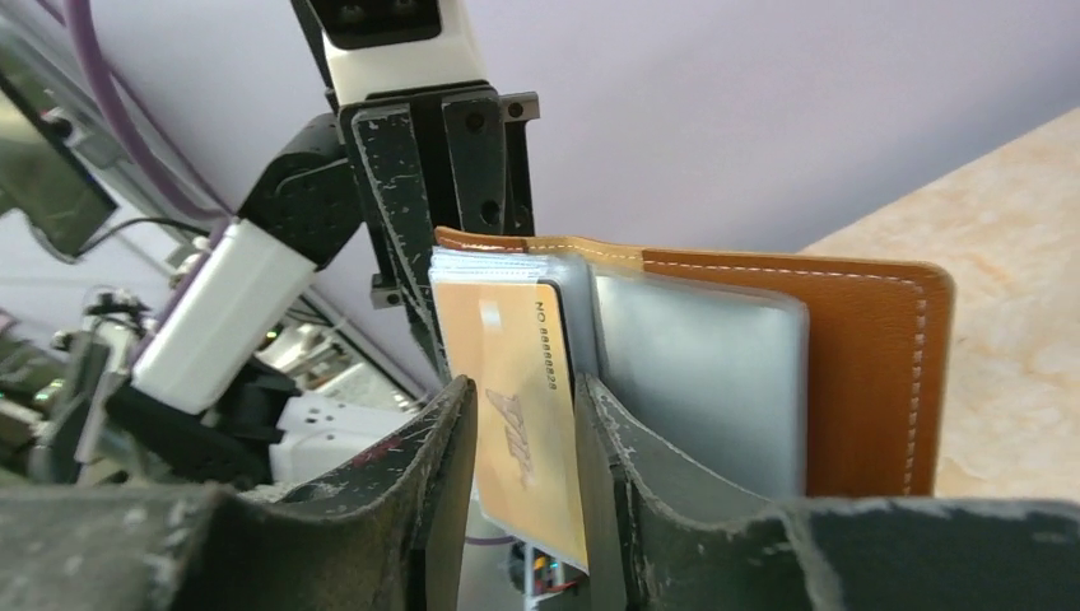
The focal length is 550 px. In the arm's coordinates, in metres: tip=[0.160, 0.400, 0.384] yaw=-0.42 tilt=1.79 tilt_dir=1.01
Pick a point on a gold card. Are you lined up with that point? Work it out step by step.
Gold card: at (501, 317)
Where the gripper would land if lowered vertically: (542, 404)
Offset right in the picture ≈ 0.000 m
Offset up in the picture ≈ 0.017 m
Picture right, in the arm's axes = (cos(yaw), sin(yaw)) = (cos(-0.42), sin(-0.42)) = (0.913, -0.408)
Picture up, in the arm's axes = (-sin(yaw), cos(yaw)) = (0.408, 0.913)
Move = offset right * picture right + offset up * picture up = 0.000 * (0.913, -0.408) + 0.017 * (0.408, 0.913) = (0.007, 0.016) m
New position = tip + move = (0.160, 0.400) + (0.007, 0.016) = (0.167, 0.416) m
Length of the move = sqrt(0.007^2 + 0.016^2) = 0.017 m
Lined up (within 0.02 m)? 0.017 < 0.02, so yes
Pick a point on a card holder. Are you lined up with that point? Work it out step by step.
Card holder: at (879, 302)
Where the gripper would land if lowered vertically: (542, 404)
Offset right in the picture ≈ 0.083 m
Offset up in the picture ≈ -0.019 m (as if seen from straight overhead; perspective puts the point's pixel above the landing spot)
Picture right, in the arm's axes = (cos(yaw), sin(yaw)) = (cos(-0.42), sin(-0.42)) = (0.913, -0.408)
Picture up, in the arm's axes = (-sin(yaw), cos(yaw)) = (0.408, 0.913)
Move = offset right * picture right + offset up * picture up = 0.083 * (0.913, -0.408) + (-0.019) * (0.408, 0.913) = (0.068, -0.051) m
New position = tip + move = (0.160, 0.400) + (0.068, -0.051) = (0.228, 0.349) m
Length of the move = sqrt(0.068^2 + (-0.051)^2) = 0.085 m
Lined up (within 0.02 m)? 0.085 >= 0.02, so no
